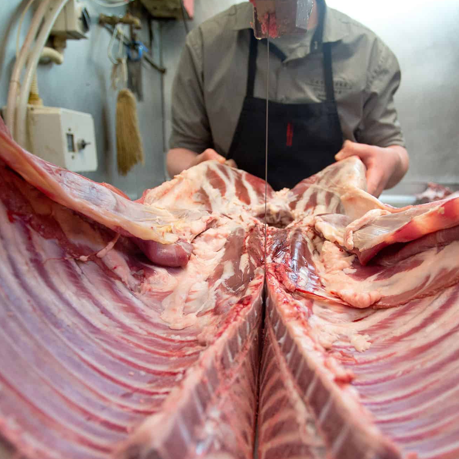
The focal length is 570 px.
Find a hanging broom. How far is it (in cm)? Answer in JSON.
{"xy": [128, 133], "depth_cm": 157.7}
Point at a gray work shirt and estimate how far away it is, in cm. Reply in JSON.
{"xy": [287, 80], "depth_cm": 139.1}
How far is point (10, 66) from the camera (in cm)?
106.7
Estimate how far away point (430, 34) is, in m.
1.701
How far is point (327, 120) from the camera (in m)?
1.404
